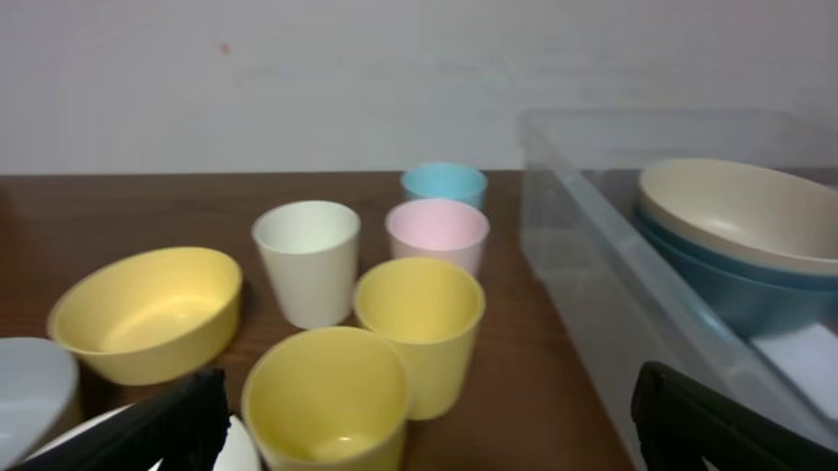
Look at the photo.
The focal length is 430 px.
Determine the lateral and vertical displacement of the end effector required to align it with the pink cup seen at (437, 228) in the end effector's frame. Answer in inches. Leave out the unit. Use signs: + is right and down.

(0.5, 3.1)

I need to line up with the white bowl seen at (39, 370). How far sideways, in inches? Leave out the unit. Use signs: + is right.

-9.7

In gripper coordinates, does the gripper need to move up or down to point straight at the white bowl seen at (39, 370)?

down

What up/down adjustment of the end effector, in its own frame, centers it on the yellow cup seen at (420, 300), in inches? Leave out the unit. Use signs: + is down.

3.8

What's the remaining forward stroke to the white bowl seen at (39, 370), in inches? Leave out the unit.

5.2

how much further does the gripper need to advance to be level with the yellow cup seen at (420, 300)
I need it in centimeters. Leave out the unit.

17.5

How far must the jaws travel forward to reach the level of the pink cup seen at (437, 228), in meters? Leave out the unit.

0.255

